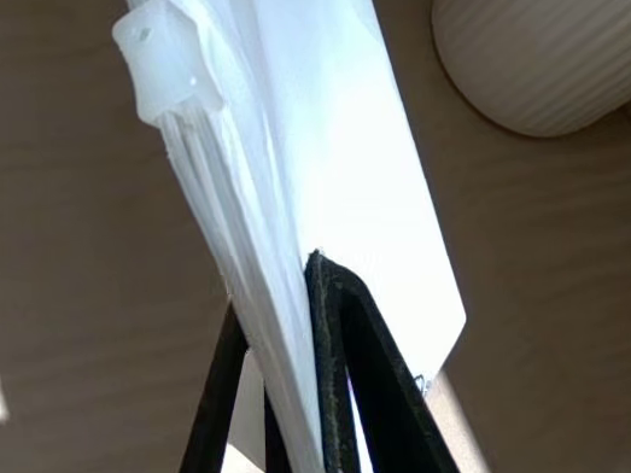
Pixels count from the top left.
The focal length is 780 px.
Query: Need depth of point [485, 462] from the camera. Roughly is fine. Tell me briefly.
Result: About 11 inches.
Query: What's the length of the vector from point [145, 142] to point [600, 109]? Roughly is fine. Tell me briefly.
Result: The distance is about 7 inches.
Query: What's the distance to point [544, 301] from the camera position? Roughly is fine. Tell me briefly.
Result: The camera is 12 inches from point [544, 301].
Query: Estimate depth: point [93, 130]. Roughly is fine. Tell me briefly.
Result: It's 11 inches away.
